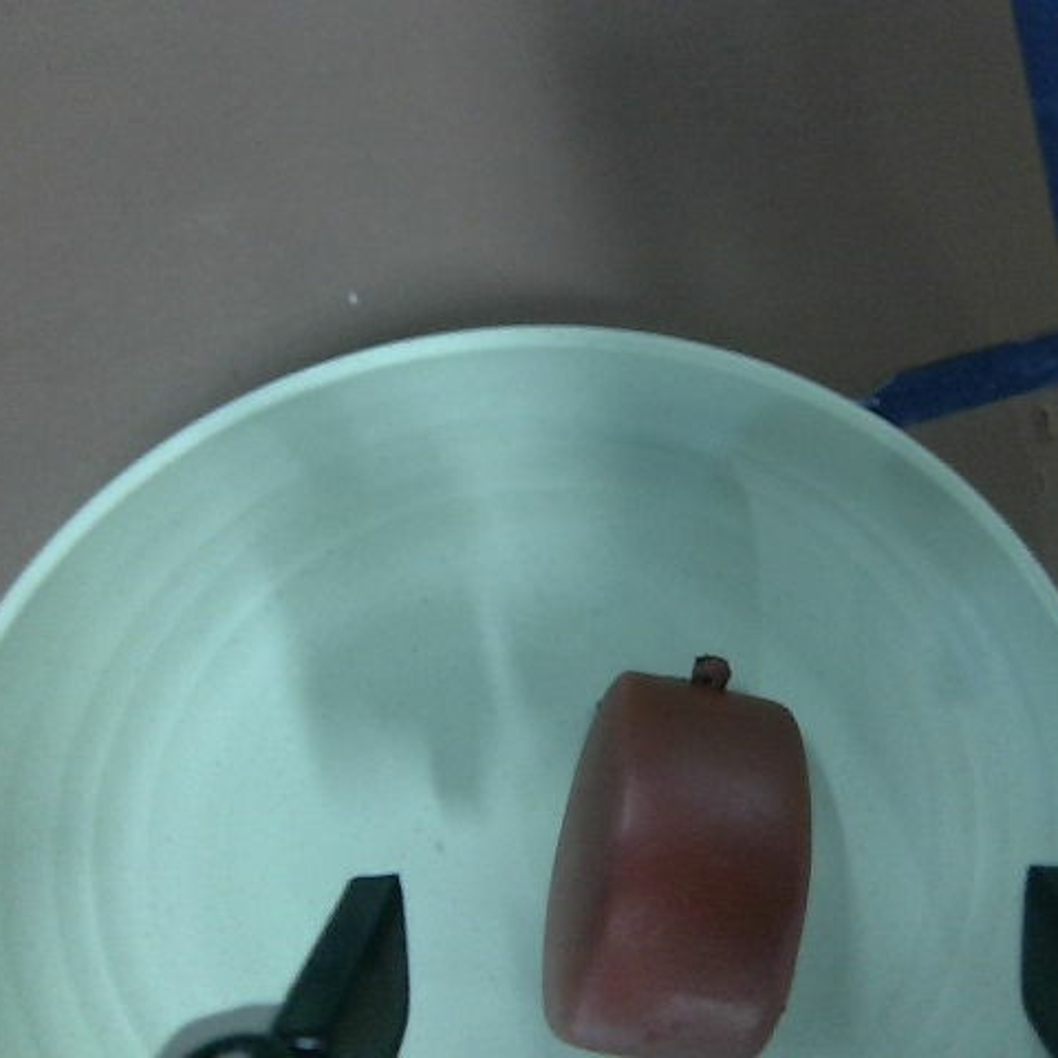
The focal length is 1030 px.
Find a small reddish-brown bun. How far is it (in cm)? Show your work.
Position in the image: (684, 847)
Edges: (558, 842), (809, 876)
Span in pixels = √((809 − 558)² + (876 − 842)²) = 253 px
Real span ≈ 3.9 cm
Depth = focal length × real span ÷ span in pixels = 1030 × 3.9 ÷ 253 = 15.9 cm
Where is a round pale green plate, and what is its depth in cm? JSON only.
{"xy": [250, 662], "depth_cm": 17.5}
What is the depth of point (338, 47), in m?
0.17
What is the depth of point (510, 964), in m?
0.19
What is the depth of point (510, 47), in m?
0.17
